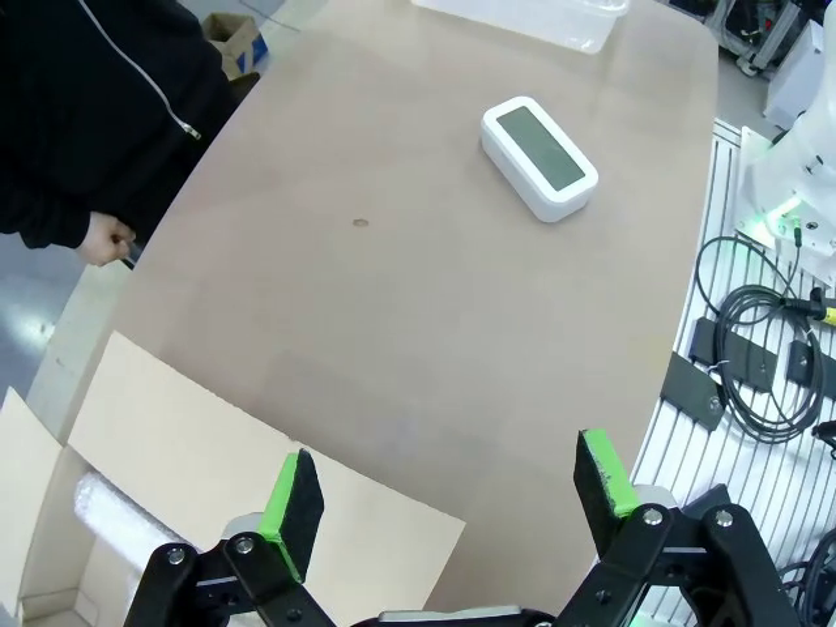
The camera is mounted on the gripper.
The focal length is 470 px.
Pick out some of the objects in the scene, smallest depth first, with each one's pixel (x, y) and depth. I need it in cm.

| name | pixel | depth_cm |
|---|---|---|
| open cardboard box | [188, 457] | 33.4 |
| bubble wrap roll | [105, 510] | 34.9 |
| white digital clock | [533, 153] | 46.0 |
| small cardboard box | [241, 45] | 160.8 |

